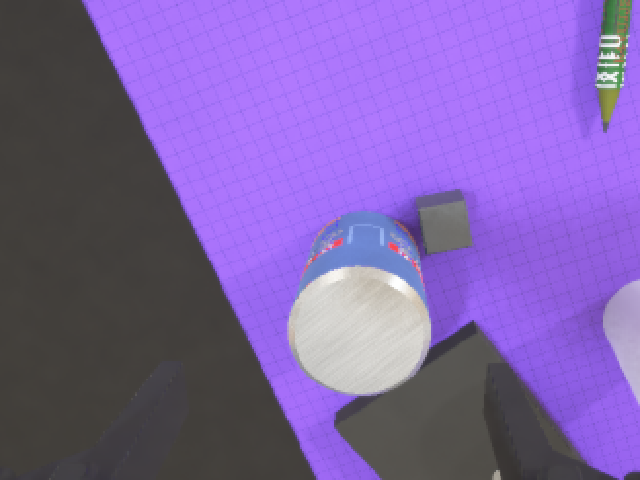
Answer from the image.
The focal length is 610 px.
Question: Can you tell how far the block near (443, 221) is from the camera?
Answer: approximately 363 mm

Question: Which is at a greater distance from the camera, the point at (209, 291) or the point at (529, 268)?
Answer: the point at (209, 291)

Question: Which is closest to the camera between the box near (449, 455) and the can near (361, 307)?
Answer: the can

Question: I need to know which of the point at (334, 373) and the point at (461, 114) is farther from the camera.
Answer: the point at (461, 114)

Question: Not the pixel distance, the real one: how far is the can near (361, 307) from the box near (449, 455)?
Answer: approximately 191 mm

